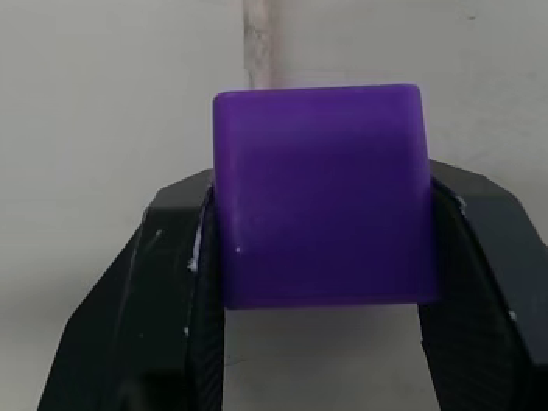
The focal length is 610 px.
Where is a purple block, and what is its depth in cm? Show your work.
Location: (321, 192)
Endpoints: (319, 89), (328, 305)
Span in pixels = sqrt((328 - 319)**2 + (305 - 89)**2) = 216 px
Real span ~ 2.8 cm
Distance = focal length * real span / span in pixels = 610 * 2.8 / 216 = 7.9 cm
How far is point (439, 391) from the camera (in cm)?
8.2
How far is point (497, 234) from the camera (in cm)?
7.0
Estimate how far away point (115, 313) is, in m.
0.065
